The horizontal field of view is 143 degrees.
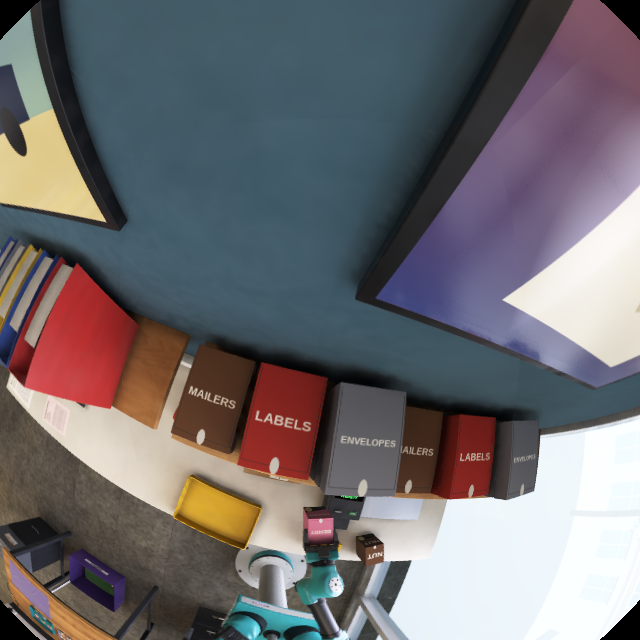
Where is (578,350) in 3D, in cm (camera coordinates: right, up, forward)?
(29.4, -3.5, 18.3)

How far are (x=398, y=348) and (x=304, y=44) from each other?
13.49 inches

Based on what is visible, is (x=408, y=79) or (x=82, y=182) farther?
(x=82, y=182)

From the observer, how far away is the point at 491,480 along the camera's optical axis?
1.483ft

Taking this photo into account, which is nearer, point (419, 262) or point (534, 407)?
point (419, 262)

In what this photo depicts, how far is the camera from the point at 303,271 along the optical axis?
0.794 feet

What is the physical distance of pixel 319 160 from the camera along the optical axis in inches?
5.24

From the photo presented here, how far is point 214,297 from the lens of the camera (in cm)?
35.0

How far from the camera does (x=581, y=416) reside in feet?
1.533

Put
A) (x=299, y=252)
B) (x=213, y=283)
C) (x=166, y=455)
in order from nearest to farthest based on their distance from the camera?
(x=299, y=252) < (x=213, y=283) < (x=166, y=455)

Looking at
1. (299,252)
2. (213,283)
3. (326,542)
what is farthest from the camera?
(326,542)

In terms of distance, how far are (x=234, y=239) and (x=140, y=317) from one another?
55.3 cm

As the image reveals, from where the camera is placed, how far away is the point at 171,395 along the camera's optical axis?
0.942m

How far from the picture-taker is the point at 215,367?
0.492 metres

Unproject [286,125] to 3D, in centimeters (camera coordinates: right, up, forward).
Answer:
(-1.9, 11.0, 11.5)

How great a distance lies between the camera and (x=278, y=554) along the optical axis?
4.204 feet

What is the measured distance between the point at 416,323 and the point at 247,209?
0.208 meters

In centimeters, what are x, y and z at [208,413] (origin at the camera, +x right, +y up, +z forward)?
(-22.1, -18.6, 45.3)

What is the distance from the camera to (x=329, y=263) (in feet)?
0.726

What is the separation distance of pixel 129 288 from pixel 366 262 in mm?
483

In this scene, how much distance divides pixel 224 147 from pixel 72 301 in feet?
1.428

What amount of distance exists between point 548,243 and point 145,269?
1.521 feet

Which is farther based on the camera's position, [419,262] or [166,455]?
[166,455]
